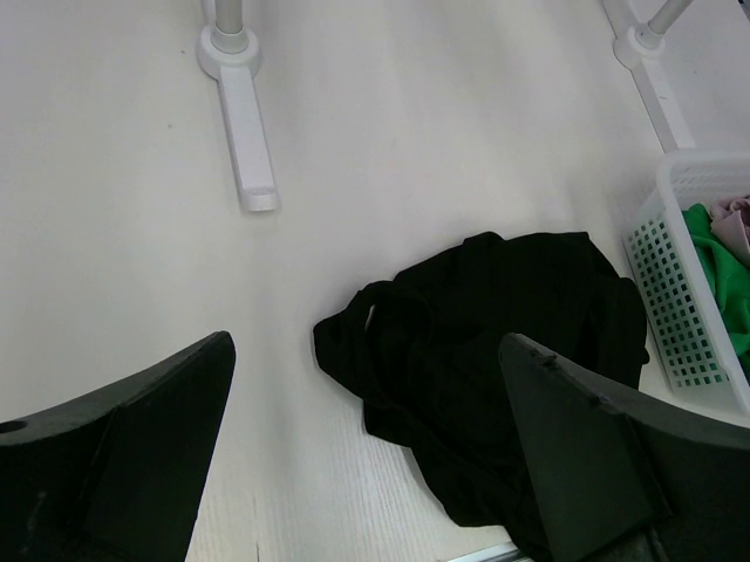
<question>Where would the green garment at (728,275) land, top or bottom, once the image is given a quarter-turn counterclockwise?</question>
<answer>top</answer>
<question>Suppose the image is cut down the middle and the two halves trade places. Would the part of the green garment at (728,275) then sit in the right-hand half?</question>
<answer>no</answer>
